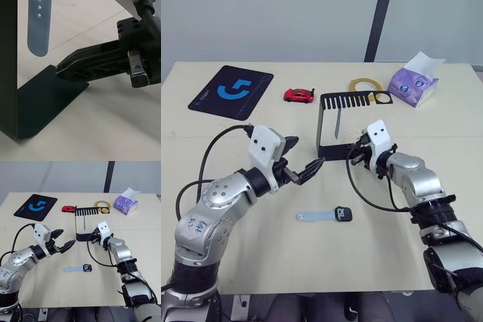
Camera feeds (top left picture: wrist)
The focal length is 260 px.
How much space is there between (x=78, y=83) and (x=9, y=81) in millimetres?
119

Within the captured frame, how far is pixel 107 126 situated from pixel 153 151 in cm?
4.6

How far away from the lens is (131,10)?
217mm

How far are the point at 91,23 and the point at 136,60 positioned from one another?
208 mm

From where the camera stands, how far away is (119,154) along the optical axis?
235 millimetres

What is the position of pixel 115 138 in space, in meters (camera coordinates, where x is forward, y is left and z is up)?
(0.248, -0.032, -0.053)

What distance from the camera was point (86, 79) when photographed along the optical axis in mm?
278

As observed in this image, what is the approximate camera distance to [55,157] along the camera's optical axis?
225 millimetres

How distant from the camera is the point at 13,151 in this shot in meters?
0.224

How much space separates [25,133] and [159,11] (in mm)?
153

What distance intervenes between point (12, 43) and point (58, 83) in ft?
0.432

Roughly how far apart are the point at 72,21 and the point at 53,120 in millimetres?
206

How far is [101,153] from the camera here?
234 millimetres

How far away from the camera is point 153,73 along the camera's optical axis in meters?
0.238

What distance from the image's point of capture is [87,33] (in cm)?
39.3

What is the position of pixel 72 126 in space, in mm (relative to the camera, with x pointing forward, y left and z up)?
(253, 8, -43)

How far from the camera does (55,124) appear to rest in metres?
0.253

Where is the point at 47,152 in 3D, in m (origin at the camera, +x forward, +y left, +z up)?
(0.227, 0.029, -0.062)
